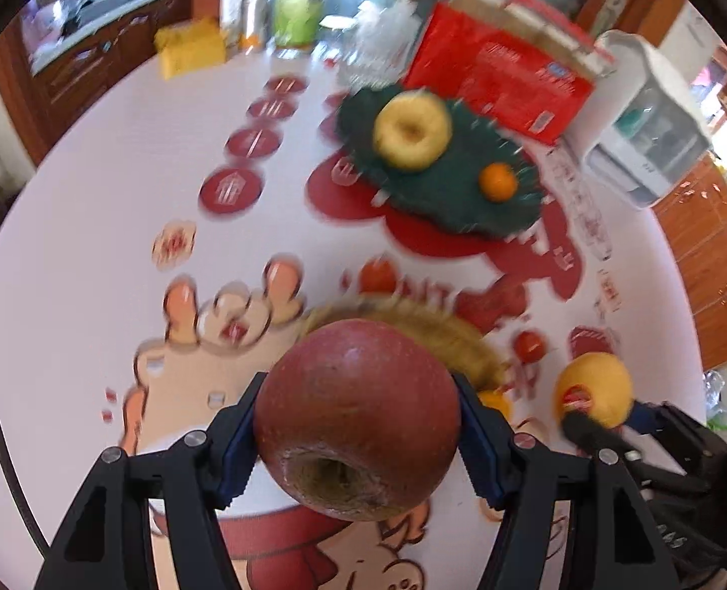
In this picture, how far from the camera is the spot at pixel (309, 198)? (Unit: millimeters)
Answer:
It's 244 millimeters away.
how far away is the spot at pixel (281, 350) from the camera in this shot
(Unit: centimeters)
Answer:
The spot at pixel (281, 350) sits about 18.8 centimeters away.
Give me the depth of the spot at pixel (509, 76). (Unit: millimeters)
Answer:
Approximately 301 millimeters.
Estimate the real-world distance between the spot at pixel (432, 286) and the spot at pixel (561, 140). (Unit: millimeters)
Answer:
Somewhere around 487 millimeters.
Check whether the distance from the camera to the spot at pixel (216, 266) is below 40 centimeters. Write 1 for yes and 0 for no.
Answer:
1
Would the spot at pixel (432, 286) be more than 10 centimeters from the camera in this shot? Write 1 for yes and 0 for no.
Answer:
1
